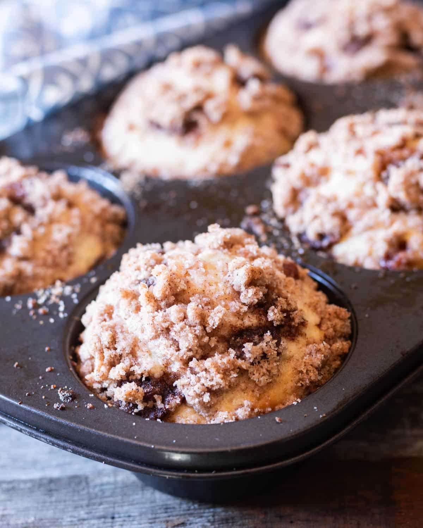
camera range to the snickerdoodle muffin at (x=210, y=332):
22.7 centimetres.
the point at (x=125, y=293) depth estimate:
23.2 centimetres.
the point at (x=202, y=206) depth estimate:
29.3 centimetres.
distance from the snickerdoodle muffin at (x=210, y=332) to the point at (x=125, y=293):
2.4 centimetres.
3D distance between the point at (x=243, y=361) and the point at (x=202, y=206):
8.1 centimetres.
depth at the point at (x=37, y=327):
24.9 centimetres.
